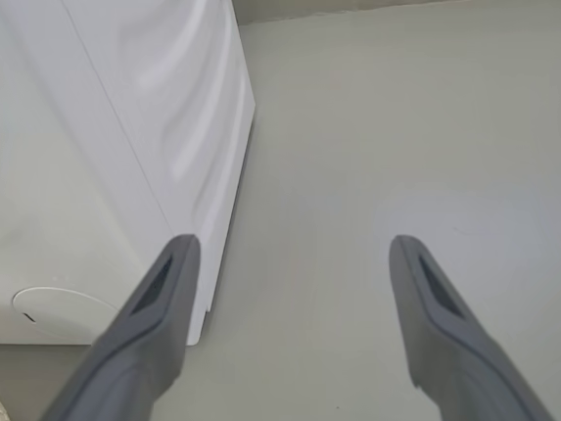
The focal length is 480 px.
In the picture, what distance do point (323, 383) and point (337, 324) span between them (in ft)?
0.19

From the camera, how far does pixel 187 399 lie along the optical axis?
0.44 meters

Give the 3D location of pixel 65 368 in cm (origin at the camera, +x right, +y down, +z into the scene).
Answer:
(-21.3, 15.6, 48.5)

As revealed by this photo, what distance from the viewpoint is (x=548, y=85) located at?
25.30 inches

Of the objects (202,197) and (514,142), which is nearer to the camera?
(202,197)

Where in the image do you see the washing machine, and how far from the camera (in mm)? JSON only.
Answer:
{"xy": [44, 64], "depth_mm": 244}

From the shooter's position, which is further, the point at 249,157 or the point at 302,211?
the point at 249,157

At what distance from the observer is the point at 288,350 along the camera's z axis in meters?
0.46

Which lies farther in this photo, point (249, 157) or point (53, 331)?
point (249, 157)

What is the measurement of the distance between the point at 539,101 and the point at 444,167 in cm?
17.8

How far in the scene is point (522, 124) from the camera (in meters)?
0.60

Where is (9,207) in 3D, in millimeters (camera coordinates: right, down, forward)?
(-184, -2, 323)

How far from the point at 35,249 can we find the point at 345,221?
0.32 metres

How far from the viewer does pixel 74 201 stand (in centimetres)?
31.3

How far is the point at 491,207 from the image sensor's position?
0.53 meters

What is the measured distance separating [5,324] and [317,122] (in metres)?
0.45

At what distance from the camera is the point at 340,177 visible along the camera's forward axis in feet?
1.97

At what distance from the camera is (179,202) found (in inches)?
16.42
